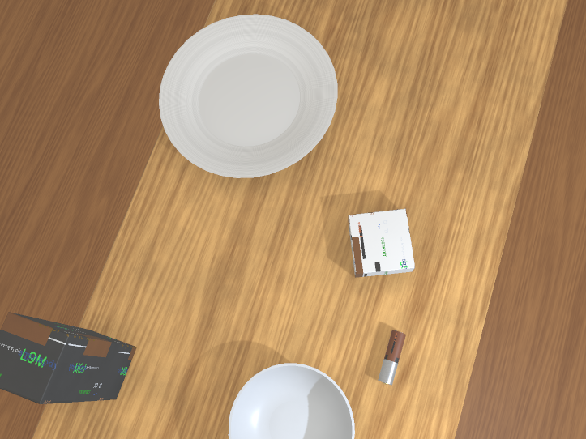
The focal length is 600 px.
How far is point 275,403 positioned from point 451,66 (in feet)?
1.728

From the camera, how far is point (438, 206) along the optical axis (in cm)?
80.6

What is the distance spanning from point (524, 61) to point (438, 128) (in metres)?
0.161

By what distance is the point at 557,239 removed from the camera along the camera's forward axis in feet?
5.006

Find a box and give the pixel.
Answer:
(381, 243)

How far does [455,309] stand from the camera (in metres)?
0.768

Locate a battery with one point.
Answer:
[391, 357]

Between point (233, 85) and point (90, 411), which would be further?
point (233, 85)

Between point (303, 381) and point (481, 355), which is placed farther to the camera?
point (481, 355)

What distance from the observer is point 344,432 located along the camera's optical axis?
0.716 meters

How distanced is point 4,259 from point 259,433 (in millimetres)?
1171

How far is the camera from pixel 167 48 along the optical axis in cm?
176.4

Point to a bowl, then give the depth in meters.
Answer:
[291,417], 0.744 meters

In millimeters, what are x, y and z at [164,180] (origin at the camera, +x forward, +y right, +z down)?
(847, -184, -56)

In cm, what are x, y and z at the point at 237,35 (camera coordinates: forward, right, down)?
(88.5, -8.3, -27.4)

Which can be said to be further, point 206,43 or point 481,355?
point 481,355

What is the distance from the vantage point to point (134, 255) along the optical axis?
820 millimetres

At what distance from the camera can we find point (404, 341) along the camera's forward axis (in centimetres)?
75.1

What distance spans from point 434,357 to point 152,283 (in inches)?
15.07

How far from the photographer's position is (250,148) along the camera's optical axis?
844 mm
